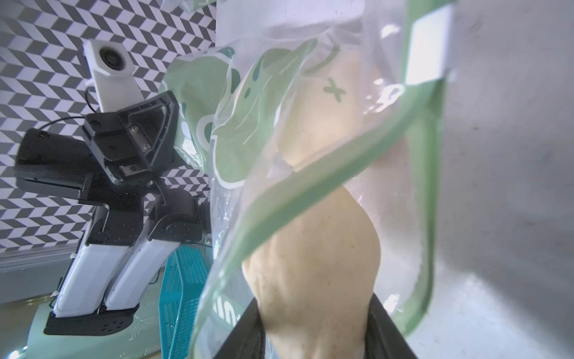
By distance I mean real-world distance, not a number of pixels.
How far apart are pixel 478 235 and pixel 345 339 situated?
83 mm

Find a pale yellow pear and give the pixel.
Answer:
(313, 264)

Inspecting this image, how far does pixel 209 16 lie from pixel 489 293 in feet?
2.138

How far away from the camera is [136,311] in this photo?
0.376 meters

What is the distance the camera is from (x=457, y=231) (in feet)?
0.347

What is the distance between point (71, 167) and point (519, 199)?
396 millimetres

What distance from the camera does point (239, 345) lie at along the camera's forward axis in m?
0.061

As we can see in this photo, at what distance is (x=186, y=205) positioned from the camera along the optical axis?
0.340 meters

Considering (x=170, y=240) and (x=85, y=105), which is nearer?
(x=170, y=240)

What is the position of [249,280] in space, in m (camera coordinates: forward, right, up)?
(0.078, -0.018, -0.034)

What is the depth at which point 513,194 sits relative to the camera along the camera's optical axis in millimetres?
88

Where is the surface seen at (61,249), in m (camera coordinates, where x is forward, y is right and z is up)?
(0.504, -0.592, -0.150)

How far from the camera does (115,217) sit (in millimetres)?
279

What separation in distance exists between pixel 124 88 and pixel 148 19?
36.4 cm

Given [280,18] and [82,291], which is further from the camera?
[82,291]

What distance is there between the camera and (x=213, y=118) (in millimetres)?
187

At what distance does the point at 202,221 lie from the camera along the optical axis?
1.154 feet

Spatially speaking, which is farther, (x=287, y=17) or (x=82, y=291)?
(x=82, y=291)
